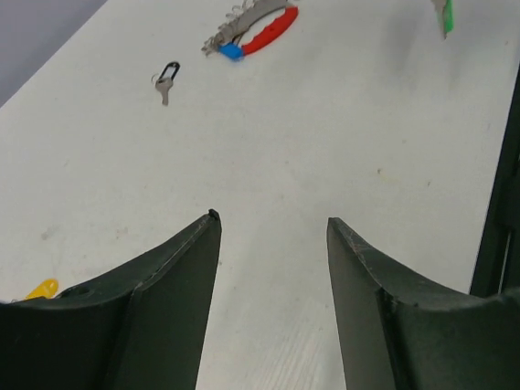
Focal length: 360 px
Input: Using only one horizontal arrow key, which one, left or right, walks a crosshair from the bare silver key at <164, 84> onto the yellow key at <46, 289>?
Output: left
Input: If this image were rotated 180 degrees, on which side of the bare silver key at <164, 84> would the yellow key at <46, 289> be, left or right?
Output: right
